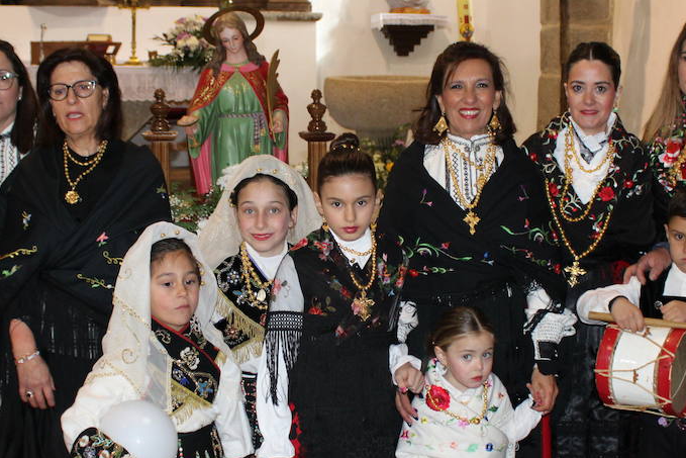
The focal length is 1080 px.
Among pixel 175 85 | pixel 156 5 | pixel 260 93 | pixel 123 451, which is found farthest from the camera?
pixel 156 5

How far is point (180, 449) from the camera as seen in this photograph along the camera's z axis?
282 cm

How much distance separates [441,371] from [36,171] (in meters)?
1.30

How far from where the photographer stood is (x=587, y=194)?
327cm

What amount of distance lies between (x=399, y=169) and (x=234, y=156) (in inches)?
131

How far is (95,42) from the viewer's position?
874cm

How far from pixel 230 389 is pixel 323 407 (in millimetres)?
256

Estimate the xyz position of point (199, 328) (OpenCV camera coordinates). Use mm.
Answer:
(-386, 266, 2890)

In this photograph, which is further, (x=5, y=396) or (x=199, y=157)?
(x=199, y=157)

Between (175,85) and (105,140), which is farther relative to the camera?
(175,85)

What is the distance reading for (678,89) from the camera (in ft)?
11.3

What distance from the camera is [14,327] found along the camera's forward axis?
3.07 m

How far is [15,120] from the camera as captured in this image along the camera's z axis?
3.38 meters

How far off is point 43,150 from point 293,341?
3.15 ft

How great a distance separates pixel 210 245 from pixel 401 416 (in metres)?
0.74

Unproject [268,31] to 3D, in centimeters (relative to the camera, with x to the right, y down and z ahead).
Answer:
(-72, -190, 1044)

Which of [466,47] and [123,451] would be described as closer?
[123,451]

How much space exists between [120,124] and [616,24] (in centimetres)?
653

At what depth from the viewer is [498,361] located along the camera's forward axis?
123 inches

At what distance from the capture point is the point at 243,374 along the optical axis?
10.1ft

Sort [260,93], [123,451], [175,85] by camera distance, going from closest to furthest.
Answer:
1. [123,451]
2. [260,93]
3. [175,85]

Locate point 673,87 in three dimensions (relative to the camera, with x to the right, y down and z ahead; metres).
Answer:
(1.04, -0.45, 3.44)

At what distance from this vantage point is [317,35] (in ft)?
36.7
